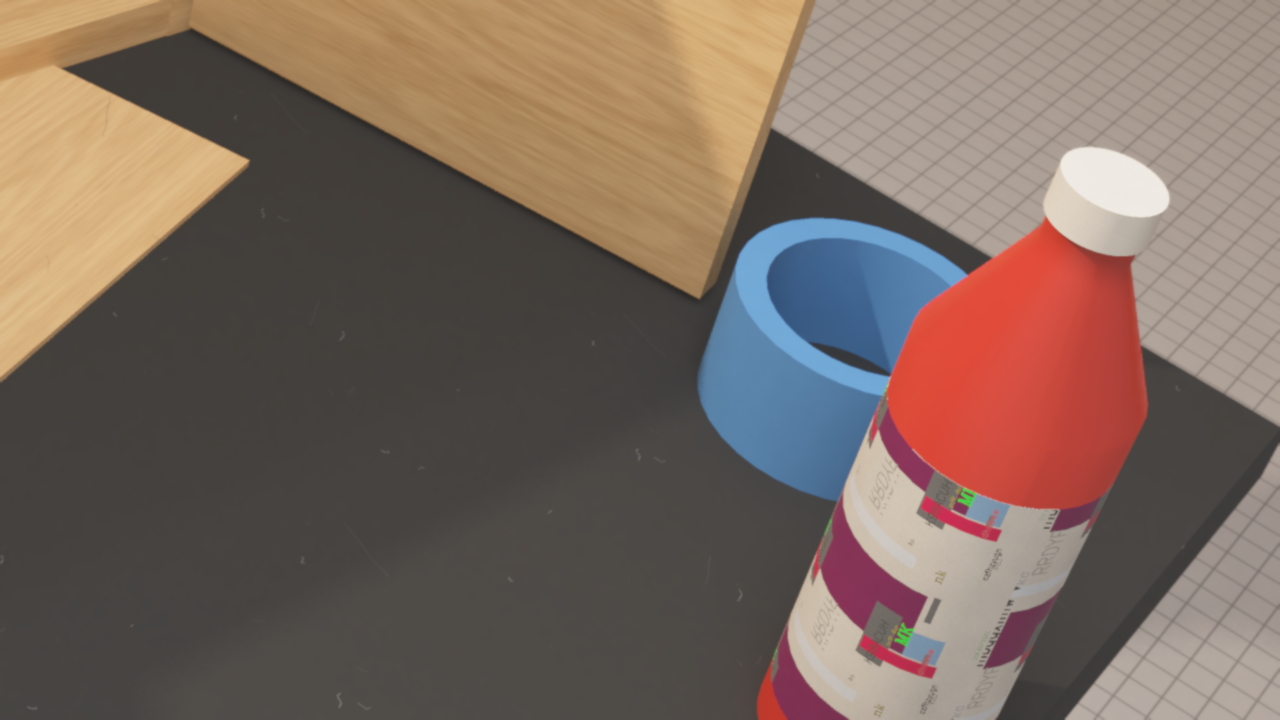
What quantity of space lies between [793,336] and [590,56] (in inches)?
5.20

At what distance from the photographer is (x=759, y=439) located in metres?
0.916

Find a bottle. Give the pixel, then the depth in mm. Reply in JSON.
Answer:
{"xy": [980, 469], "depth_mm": 727}

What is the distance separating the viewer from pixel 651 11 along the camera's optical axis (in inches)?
36.80

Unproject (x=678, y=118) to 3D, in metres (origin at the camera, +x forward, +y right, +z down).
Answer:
(0.950, 0.014, -0.085)

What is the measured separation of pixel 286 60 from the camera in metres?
1.019

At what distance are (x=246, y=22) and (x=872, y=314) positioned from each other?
0.261m

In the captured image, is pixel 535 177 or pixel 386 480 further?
pixel 535 177

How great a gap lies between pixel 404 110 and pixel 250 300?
0.396ft

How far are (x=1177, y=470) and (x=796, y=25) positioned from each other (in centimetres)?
22.2

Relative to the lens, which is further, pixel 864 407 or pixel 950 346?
pixel 864 407

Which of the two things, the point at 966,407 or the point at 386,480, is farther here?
the point at 386,480

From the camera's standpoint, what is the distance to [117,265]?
35.84 inches

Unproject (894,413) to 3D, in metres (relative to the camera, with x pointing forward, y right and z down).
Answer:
(0.746, 0.070, 0.015)

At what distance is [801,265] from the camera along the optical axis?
95.7cm

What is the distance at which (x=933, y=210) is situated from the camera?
2.797 metres

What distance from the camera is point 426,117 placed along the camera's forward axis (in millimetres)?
1001

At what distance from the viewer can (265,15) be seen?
101.3 centimetres
